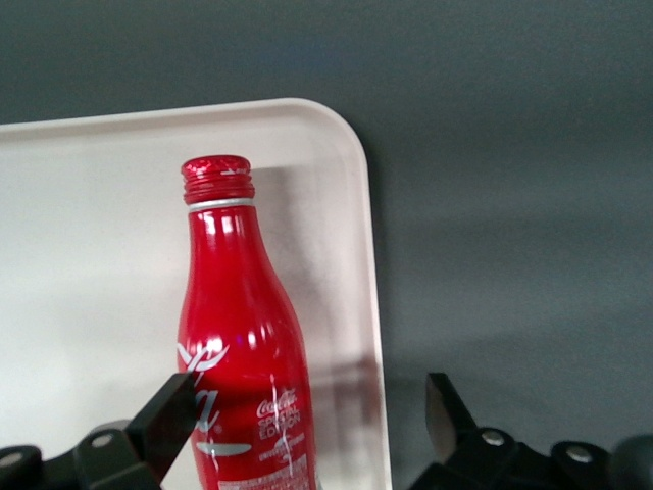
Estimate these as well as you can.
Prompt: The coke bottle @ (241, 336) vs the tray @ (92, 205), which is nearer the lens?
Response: coke bottle

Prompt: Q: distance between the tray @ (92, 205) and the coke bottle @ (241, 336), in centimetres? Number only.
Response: 11.2

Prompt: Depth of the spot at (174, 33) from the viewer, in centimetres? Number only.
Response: 19.2

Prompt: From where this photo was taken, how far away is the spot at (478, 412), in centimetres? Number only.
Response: 19.7

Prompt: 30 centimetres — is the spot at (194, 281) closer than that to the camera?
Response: yep

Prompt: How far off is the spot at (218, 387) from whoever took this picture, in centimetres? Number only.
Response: 14.2

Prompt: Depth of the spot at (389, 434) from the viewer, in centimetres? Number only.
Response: 19.8

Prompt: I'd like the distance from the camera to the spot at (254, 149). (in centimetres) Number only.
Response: 19.3

